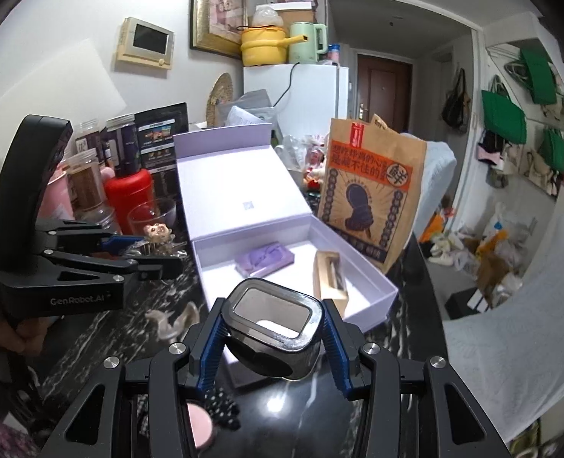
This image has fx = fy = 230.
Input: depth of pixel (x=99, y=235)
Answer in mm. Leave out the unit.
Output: 153
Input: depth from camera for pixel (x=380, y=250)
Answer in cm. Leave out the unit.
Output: 35.4
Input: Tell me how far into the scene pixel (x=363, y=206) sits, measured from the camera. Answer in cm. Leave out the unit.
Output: 35.4
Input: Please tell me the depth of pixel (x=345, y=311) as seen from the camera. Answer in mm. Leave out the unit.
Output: 275
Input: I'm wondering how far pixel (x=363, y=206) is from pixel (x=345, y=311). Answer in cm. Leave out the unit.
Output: 16.8
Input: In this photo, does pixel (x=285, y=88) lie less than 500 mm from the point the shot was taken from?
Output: no
